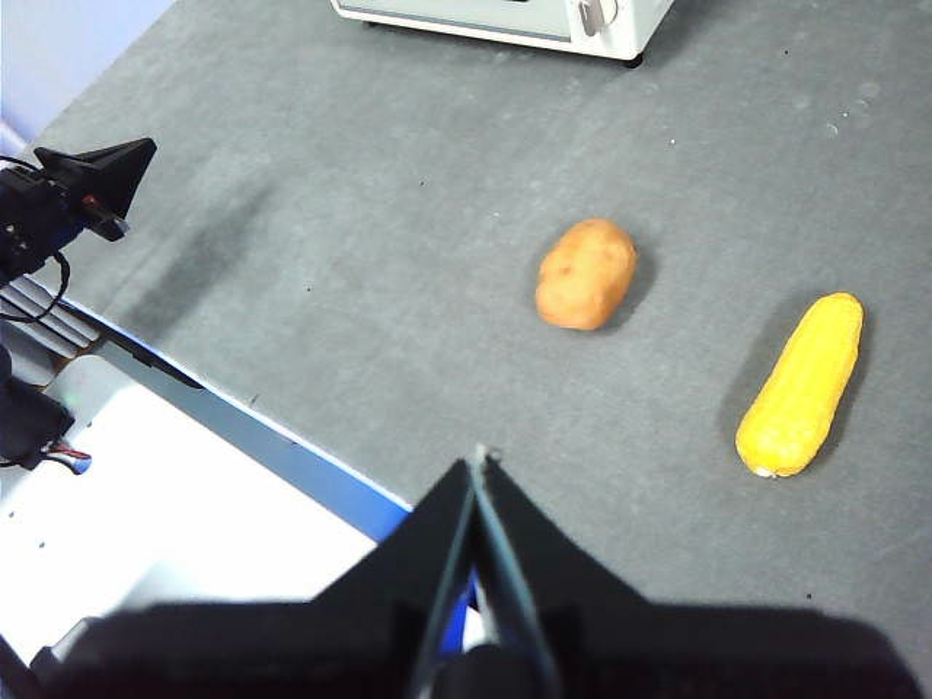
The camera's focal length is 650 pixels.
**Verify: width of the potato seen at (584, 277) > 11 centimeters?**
nope

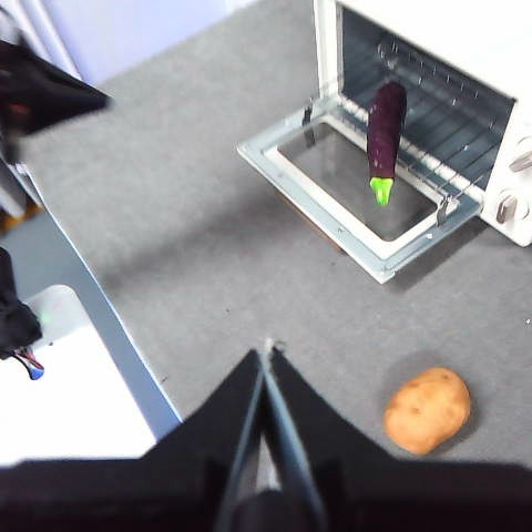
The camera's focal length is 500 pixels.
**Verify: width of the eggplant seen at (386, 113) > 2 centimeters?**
yep

